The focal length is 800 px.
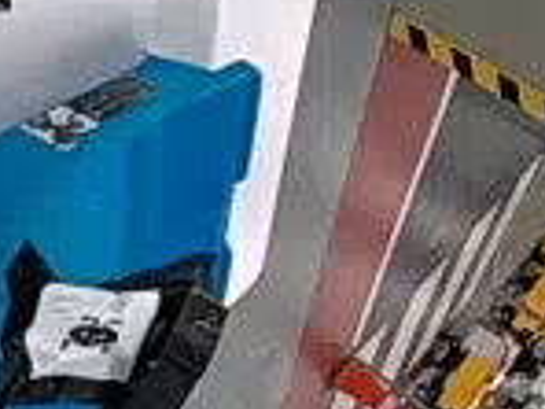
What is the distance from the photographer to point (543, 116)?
2620mm

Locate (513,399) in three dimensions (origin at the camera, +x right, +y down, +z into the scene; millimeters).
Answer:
(2800, 2267, 9058)

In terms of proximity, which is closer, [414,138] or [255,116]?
[255,116]

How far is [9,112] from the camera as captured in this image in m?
0.495

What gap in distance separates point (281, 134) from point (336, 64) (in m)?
1.911

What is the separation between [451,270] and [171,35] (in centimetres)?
563.1

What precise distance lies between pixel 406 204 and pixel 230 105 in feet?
12.011

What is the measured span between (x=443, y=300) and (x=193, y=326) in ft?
19.866

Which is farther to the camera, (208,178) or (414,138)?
(414,138)

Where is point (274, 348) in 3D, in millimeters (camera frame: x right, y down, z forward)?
(13, 679, 3737)

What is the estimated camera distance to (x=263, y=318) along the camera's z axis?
342.1 cm

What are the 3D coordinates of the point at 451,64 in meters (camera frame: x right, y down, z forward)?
(0.611, -0.476, 2.719)

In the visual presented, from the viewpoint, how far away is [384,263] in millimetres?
4413

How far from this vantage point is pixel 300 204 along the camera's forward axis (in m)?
3.066

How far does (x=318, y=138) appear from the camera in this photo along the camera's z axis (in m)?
2.896

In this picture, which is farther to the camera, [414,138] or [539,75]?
[414,138]

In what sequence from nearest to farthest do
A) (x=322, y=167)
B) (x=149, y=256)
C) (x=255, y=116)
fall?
(x=255, y=116)
(x=149, y=256)
(x=322, y=167)

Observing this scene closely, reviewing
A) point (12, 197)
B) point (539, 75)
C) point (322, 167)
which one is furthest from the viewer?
point (322, 167)

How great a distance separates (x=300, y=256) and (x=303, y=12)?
8.753 ft

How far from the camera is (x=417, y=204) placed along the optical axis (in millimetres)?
4318

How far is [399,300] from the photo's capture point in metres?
5.119

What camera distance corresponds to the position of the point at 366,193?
3.602m

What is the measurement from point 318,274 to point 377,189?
0.479 meters
